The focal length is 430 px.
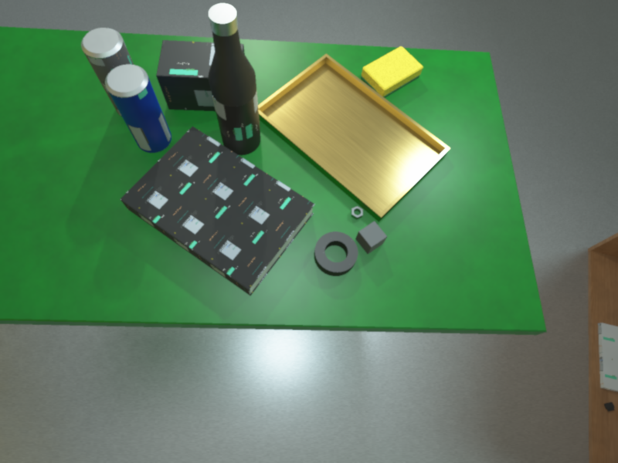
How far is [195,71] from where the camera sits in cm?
62.3

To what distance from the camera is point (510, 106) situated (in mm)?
1939

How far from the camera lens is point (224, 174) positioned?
1.998 feet

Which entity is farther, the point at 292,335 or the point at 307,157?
the point at 292,335

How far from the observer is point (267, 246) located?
0.57 m

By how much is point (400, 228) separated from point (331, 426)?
98.9 cm

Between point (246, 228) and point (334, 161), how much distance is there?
183mm

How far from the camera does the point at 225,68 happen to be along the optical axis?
1.668 ft

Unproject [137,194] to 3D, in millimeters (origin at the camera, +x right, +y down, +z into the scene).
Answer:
(-237, -52, 589)

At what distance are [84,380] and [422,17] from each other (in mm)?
2163

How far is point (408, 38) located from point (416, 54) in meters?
1.48

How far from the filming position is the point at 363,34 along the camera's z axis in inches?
81.25

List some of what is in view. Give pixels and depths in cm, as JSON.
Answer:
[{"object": "bottle", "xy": [232, 84], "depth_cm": 52.4}, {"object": "book", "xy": [219, 208], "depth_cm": 58.7}, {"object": "sponge", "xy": [392, 72], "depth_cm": 70.9}]

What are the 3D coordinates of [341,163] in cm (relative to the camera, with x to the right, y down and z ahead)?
(5.1, -10.6, 66.1)

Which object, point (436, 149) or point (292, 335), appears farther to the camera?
point (292, 335)

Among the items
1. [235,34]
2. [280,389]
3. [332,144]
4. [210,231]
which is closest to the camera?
[235,34]

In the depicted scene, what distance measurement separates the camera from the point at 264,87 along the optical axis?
28.12 inches

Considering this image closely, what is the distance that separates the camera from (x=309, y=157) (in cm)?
64.8
